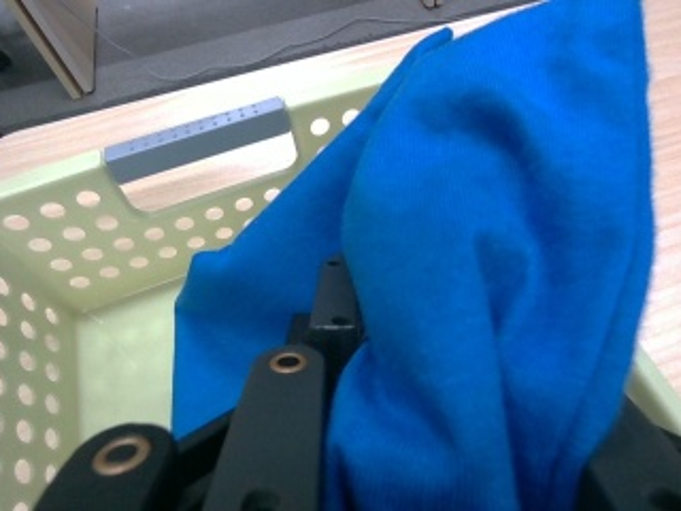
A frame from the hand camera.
(1) hey which is further back, the spot at pixel (x=667, y=411) or the spot at pixel (x=618, y=218)
Solution: The spot at pixel (x=667, y=411)
(2) Depth estimate for the spot at pixel (x=388, y=350), please.
Solution: 71 mm
(3) Checking: how far is the spot at pixel (x=233, y=45) from my camera right now?
Solution: 1645 mm
(4) Between the spot at pixel (x=233, y=45) and the spot at pixel (x=486, y=482), what's the distance?
Solution: 1809 mm
(5) What's the distance from my viewpoint to the spot at pixel (x=486, y=482)?
Solution: 58 mm
(6) What's the z-distance of the spot at pixel (x=562, y=324) from the camera?
Solution: 65 mm
